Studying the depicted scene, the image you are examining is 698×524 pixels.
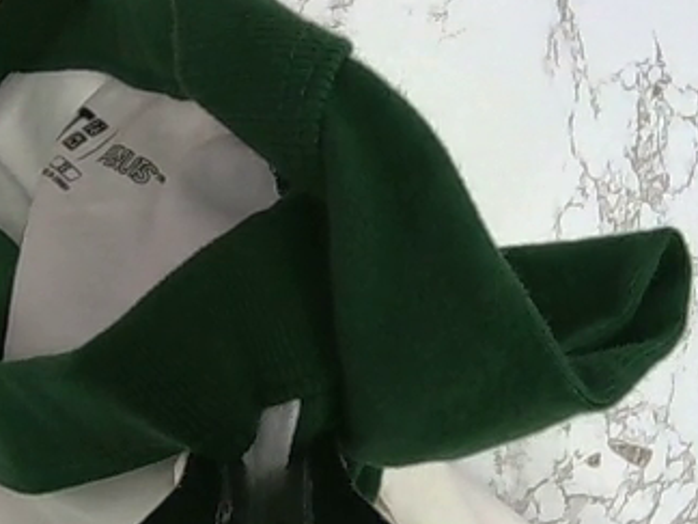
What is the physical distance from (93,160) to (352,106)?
0.276 feet

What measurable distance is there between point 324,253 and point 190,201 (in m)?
0.044

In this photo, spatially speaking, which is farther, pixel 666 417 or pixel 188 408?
pixel 666 417

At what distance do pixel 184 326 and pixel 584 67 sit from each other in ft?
0.902

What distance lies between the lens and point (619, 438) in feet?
1.126

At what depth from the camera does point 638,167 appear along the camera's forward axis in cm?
36.6

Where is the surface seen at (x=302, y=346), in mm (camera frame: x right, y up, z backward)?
(-7, -12, -121)

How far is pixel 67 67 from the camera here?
199 millimetres

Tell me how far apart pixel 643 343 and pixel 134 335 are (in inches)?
2.77

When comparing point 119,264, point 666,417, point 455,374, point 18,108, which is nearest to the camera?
point 455,374

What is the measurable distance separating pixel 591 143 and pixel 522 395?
0.260 m

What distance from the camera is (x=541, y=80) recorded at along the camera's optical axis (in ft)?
1.115

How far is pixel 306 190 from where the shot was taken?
0.121 meters

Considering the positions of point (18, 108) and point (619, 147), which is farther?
point (619, 147)

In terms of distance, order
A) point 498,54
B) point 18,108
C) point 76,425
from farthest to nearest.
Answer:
1. point 498,54
2. point 18,108
3. point 76,425

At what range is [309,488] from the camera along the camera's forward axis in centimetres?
10.9

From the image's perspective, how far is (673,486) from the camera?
0.358 metres

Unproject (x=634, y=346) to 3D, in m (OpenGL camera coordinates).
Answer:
(0.037, -0.011, -0.113)

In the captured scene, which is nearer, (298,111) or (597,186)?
(298,111)

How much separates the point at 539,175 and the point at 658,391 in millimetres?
106

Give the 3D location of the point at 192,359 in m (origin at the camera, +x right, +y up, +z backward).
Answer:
(-0.023, -0.014, -0.120)

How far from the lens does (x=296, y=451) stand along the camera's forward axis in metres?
0.122

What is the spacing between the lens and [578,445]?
33.0 cm
